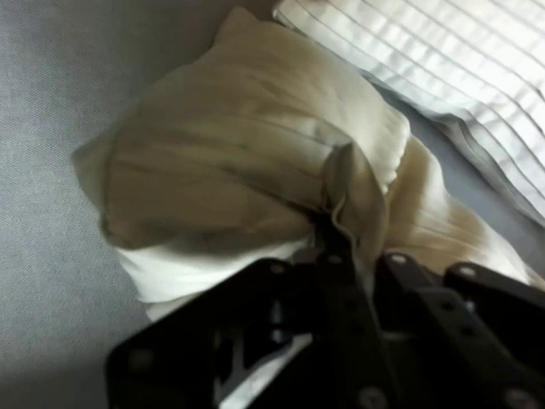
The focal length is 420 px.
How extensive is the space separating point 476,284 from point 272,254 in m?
0.07

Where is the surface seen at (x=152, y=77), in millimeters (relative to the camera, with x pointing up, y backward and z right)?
(98, -318, -92)

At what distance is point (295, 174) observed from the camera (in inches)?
6.33

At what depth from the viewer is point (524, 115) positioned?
30.2cm

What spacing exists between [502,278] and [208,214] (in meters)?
0.09

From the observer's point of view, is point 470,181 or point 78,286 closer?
point 78,286

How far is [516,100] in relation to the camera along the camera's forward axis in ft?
0.97

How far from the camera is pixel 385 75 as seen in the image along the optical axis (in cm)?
29.7

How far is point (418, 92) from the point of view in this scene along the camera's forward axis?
0.30 metres

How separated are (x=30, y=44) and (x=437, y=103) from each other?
0.29 metres

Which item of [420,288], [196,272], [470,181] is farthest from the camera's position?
[470,181]

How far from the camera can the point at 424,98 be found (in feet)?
1.00

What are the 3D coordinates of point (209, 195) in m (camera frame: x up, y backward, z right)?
(0.003, -0.154, -0.023)

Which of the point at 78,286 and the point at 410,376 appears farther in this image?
the point at 78,286

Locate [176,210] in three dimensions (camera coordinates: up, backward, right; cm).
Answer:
(-0.2, -15.0, -3.5)

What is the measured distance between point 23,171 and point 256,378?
25.2 cm

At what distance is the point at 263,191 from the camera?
0.521ft

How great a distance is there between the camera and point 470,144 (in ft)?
1.09

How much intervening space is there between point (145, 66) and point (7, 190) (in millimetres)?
133

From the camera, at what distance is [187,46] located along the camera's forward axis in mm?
326

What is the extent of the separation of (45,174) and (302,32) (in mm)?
206

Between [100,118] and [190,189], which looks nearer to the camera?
[190,189]

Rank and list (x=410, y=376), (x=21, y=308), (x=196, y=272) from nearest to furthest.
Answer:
1. (x=410, y=376)
2. (x=196, y=272)
3. (x=21, y=308)
